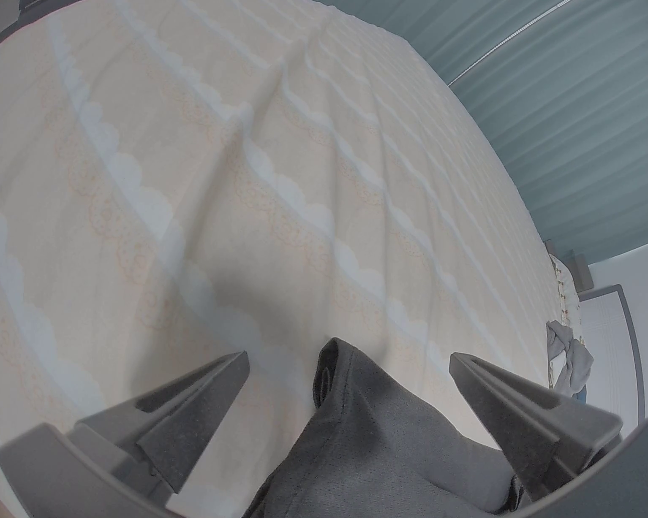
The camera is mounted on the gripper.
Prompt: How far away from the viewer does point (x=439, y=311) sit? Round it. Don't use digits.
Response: seventeen centimetres

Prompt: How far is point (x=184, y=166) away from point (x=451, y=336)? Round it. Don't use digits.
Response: twenty-four centimetres

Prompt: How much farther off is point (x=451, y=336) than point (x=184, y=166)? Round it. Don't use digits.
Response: seven centimetres

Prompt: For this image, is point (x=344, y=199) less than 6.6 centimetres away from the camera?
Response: no

